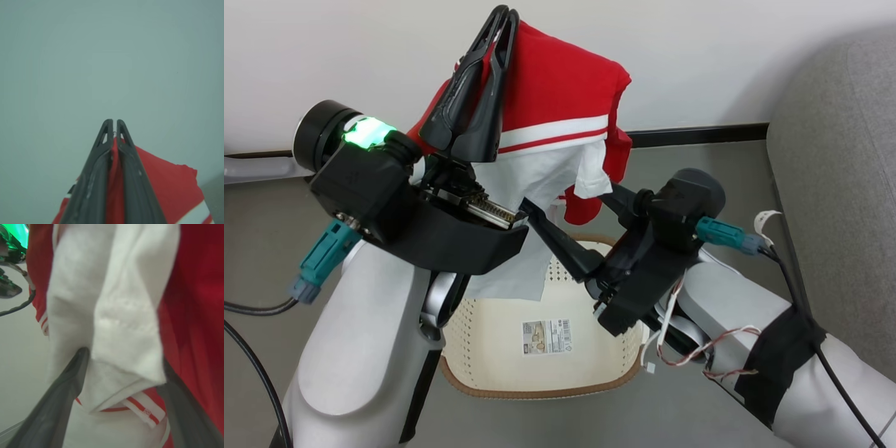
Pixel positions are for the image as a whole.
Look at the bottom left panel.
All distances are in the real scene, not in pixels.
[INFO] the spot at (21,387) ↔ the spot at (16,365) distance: 8.2 cm.
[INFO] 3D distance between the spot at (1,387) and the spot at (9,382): 2.8 cm.
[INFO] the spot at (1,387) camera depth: 54.7 cm.
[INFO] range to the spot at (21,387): 56.5 cm.
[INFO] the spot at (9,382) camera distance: 55.6 cm.
